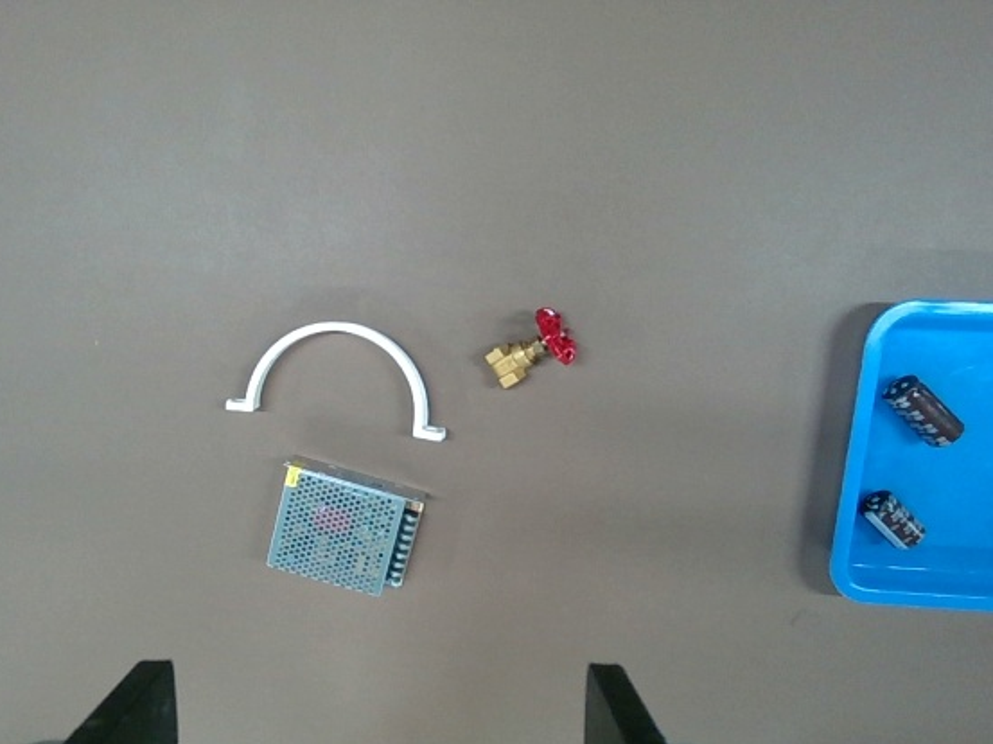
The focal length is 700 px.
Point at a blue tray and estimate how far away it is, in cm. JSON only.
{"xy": [940, 342], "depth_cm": 59.1}
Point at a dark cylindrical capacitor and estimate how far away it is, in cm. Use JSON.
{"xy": [914, 403], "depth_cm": 57.5}
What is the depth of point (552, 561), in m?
0.656
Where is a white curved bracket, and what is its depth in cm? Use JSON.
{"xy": [428, 432], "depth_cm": 61.7}
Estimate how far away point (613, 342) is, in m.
0.613
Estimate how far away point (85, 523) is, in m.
0.685
